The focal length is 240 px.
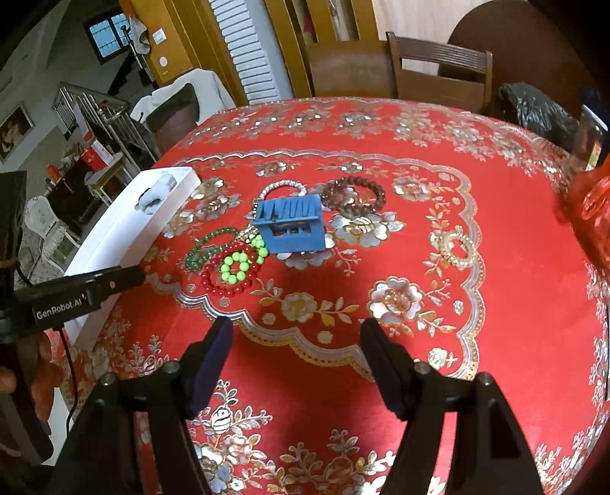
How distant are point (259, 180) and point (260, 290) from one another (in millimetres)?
176

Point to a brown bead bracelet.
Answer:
[352,194]

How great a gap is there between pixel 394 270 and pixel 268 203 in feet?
0.433

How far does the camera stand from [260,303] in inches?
8.30

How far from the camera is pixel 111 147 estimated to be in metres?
1.843

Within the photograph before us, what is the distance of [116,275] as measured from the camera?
14.4 cm

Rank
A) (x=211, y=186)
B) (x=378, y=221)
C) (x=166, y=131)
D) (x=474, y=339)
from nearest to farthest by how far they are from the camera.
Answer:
(x=474, y=339) < (x=378, y=221) < (x=211, y=186) < (x=166, y=131)

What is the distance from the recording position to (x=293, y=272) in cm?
22.1

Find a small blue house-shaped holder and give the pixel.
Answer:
[292,224]

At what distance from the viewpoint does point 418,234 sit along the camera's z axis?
8.30 inches

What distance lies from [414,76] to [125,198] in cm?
92.7

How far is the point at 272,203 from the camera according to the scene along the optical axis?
21.2 centimetres

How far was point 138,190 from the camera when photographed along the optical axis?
0.420 m

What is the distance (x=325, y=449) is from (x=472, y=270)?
201 millimetres

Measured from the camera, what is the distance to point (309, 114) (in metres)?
0.427

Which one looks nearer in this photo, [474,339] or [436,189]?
[474,339]

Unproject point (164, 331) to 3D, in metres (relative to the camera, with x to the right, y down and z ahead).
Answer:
(-0.141, 0.077, 0.217)

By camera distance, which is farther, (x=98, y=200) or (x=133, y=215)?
(x=98, y=200)

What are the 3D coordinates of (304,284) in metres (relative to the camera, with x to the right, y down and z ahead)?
(0.009, 0.022, 0.212)
